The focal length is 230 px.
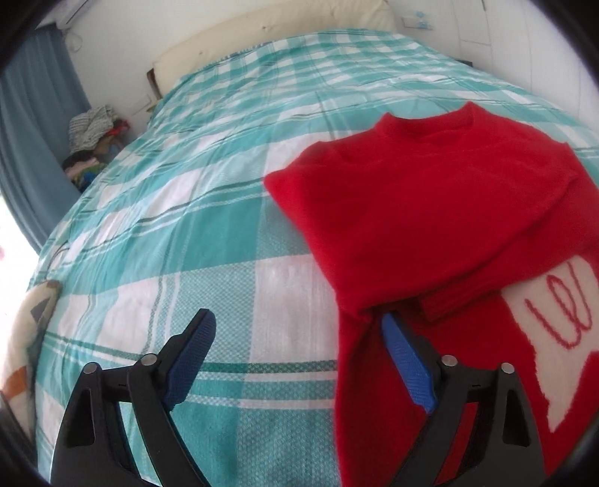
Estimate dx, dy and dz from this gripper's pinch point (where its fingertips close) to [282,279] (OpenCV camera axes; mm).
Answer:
(-9, -15, 22)

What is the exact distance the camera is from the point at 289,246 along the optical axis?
0.167 m

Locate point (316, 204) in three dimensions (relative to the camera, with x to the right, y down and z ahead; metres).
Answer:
(0.014, -0.031, 0.160)

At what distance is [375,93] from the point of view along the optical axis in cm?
34.7

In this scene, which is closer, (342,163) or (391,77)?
(342,163)

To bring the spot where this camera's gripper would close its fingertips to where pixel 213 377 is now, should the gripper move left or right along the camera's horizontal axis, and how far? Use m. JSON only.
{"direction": "left", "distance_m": 0.049}

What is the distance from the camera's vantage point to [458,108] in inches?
9.15

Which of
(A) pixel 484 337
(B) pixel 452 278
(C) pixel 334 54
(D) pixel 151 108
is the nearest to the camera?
(A) pixel 484 337

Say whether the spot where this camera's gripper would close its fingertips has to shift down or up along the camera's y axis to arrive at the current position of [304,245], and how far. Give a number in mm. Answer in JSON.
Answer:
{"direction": "up", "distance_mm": 38}

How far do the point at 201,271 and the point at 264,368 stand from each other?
0.309 ft

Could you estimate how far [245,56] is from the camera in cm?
90.9

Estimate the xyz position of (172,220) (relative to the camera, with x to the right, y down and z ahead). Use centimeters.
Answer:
(-13.7, -3.2, 22.8)

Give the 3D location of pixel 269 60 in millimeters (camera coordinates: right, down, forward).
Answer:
(-136, -956, 879)

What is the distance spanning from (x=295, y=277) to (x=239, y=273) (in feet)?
0.137

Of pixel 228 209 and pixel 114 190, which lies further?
pixel 114 190

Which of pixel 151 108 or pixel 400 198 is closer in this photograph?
pixel 400 198

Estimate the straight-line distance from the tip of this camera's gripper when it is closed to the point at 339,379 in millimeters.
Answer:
48

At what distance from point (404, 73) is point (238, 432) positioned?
2.546ft

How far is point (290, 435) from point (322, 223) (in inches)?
5.04

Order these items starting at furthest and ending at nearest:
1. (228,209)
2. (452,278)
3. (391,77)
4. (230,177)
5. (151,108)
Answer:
(151,108) > (391,77) > (230,177) > (228,209) > (452,278)

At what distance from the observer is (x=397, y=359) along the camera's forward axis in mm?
85

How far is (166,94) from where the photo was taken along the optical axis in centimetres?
115.1

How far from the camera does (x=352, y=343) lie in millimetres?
107

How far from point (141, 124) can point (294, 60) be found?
55.73 inches

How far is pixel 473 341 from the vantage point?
0.280ft

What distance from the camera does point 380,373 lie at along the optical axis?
94 mm

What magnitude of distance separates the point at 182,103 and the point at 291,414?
4.529 ft
